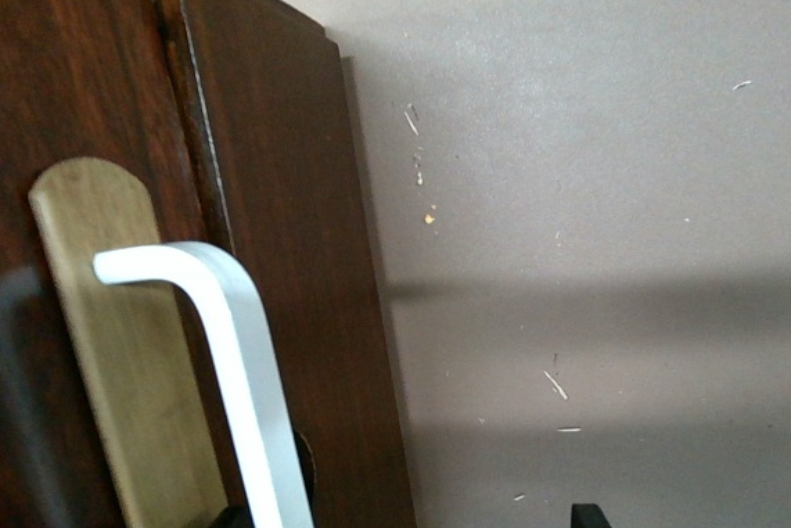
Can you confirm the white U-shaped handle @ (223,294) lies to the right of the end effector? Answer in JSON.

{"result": false}

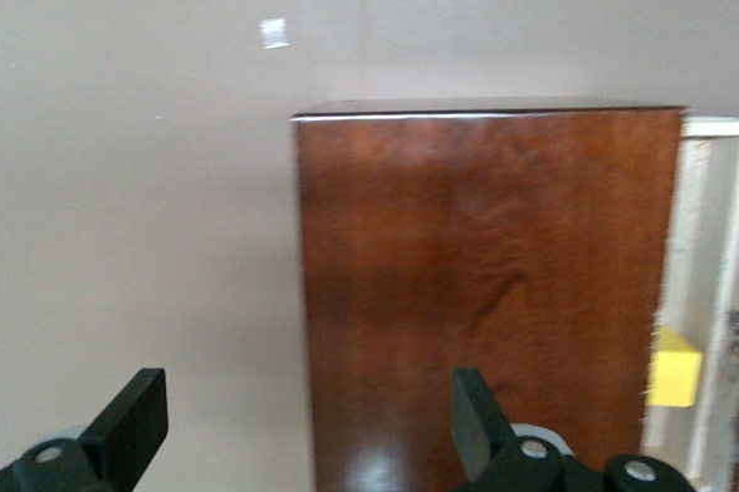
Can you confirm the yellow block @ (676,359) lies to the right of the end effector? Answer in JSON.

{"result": true}

